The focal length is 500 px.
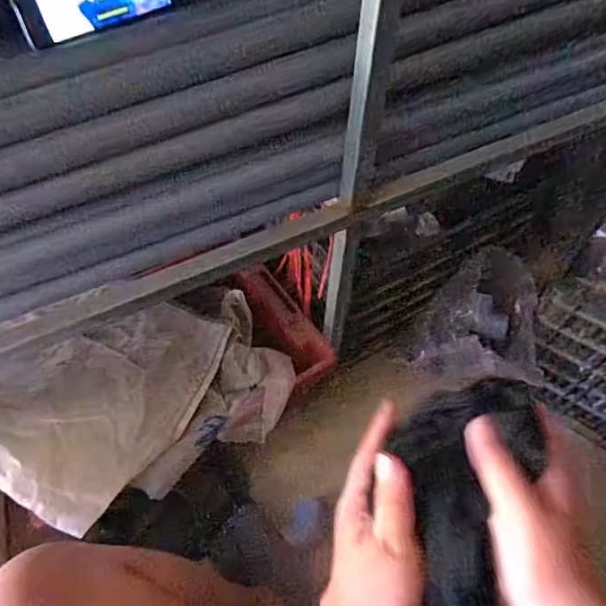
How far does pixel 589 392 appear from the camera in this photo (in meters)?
0.839

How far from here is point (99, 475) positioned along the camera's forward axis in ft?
2.006

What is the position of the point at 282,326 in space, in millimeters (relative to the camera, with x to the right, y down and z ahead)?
(-38, 44, 849)

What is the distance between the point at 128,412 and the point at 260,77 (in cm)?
48.2

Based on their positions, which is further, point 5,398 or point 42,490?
point 5,398

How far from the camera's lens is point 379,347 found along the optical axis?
0.896 m

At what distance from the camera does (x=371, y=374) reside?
2.937ft

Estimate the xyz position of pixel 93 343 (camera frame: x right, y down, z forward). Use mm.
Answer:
(-332, 66, 757)

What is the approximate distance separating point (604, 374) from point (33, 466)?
0.824m

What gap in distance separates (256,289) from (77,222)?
0.325m

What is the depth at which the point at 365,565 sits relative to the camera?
1.023 feet

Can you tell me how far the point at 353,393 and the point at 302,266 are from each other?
247mm

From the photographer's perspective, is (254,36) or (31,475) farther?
(254,36)

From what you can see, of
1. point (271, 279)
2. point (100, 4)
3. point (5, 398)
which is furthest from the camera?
point (271, 279)

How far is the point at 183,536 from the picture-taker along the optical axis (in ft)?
2.126

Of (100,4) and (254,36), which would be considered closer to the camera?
(100,4)

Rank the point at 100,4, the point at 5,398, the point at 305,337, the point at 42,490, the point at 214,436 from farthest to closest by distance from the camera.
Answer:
the point at 305,337 > the point at 214,436 > the point at 5,398 > the point at 42,490 > the point at 100,4

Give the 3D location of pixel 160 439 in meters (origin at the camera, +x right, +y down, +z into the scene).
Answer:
(-0.208, 0.199, 0.691)

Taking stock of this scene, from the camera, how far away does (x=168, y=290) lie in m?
0.874

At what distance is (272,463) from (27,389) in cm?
40.4

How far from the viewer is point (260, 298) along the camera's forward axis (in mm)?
905

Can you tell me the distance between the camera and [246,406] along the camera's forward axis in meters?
0.753
